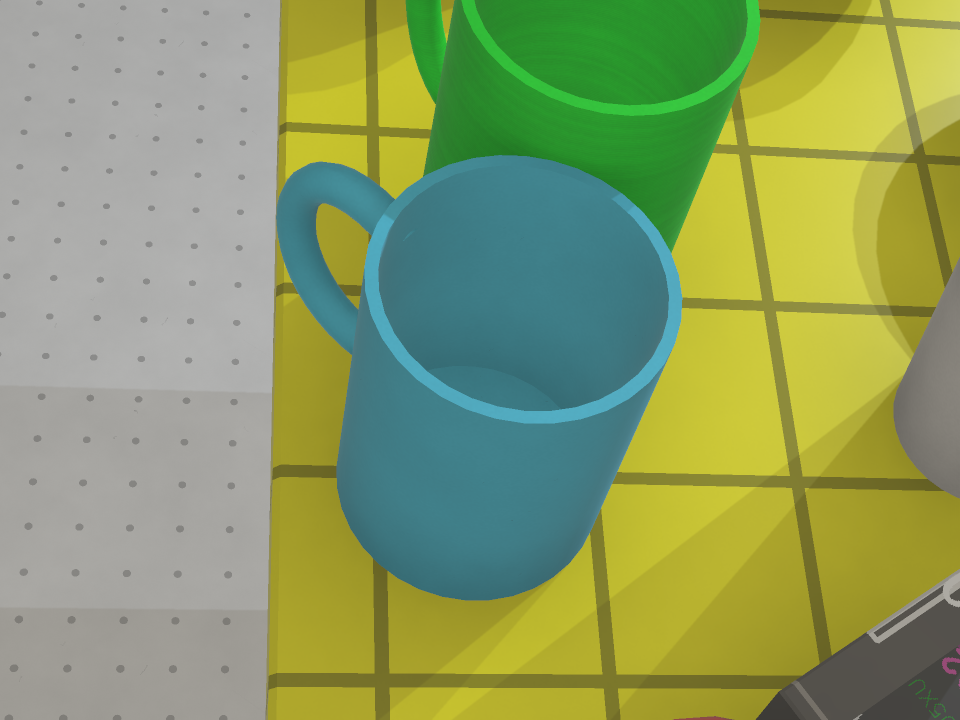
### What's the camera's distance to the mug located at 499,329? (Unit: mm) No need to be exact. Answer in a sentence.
I'd estimate 441 millimeters.

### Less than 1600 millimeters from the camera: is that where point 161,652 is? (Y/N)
Y

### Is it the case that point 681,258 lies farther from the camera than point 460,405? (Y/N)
Y

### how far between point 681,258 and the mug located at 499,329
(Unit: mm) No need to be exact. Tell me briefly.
Looks like 77 millimeters.

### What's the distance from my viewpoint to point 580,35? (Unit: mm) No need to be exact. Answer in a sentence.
Its depth is about 446 millimeters.

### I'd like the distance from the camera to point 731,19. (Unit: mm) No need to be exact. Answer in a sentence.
It's 403 millimeters away.

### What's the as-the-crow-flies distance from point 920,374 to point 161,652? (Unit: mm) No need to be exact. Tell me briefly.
Around 852 millimeters.

